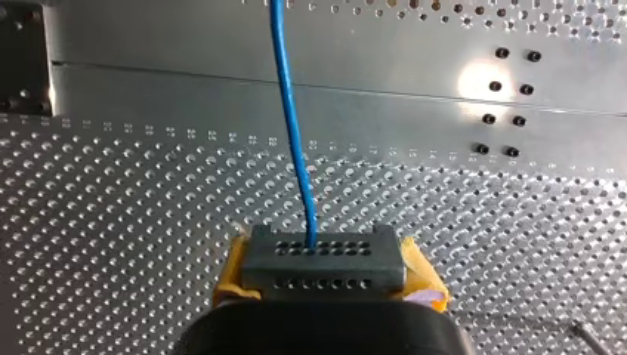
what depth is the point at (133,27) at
Close to 406 millimetres.

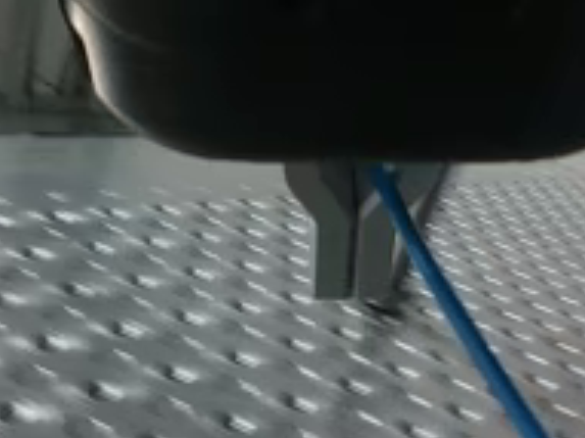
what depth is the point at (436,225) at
Close to 364 millimetres.

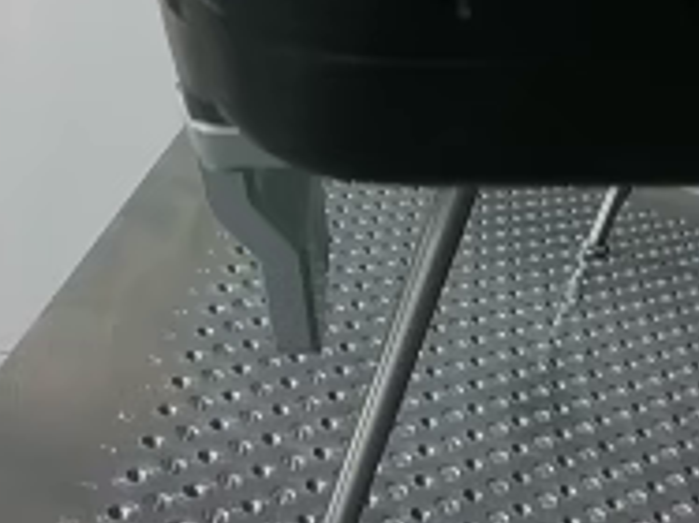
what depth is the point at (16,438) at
Close to 396 millimetres.

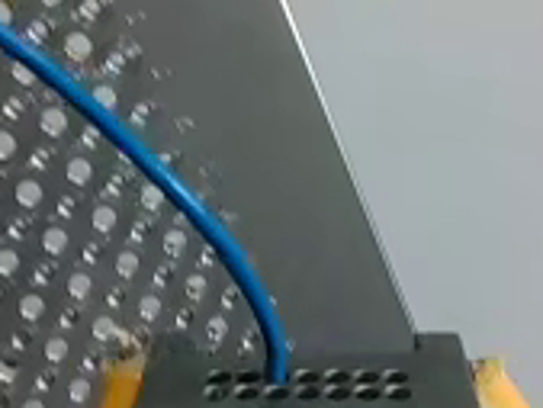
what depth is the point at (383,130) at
Close to 399 millimetres.

